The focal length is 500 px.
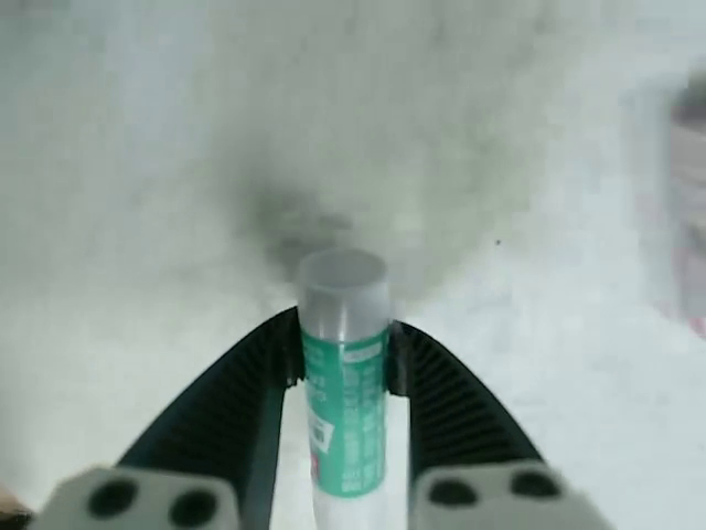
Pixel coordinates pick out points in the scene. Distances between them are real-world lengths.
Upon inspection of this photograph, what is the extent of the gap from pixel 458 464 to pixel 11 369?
139 mm

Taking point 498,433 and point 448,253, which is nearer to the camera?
point 498,433

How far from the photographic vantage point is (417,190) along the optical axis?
0.13 m

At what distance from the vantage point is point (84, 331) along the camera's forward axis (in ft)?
0.48

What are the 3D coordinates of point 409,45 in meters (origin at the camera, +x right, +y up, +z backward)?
(0.010, 0.050, -0.114)

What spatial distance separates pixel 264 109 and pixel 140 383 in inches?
3.66

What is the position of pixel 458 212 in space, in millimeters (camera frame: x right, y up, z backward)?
(25, 14, -133)

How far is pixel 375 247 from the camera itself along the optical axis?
5.38 inches

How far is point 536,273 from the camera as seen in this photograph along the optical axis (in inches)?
5.54

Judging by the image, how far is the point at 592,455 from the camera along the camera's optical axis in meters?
0.17

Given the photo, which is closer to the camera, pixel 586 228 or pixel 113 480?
pixel 113 480

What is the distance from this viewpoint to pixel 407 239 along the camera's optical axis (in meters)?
0.14

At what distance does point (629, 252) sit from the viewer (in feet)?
0.45

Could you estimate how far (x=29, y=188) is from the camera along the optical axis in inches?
4.96

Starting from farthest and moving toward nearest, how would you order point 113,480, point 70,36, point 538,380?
1. point 538,380
2. point 70,36
3. point 113,480

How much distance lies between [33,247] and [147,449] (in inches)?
3.06

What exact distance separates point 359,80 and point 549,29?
0.04 metres

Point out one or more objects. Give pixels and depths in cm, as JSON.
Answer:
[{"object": "green glue stick", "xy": [344, 409], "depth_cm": 12.3}]
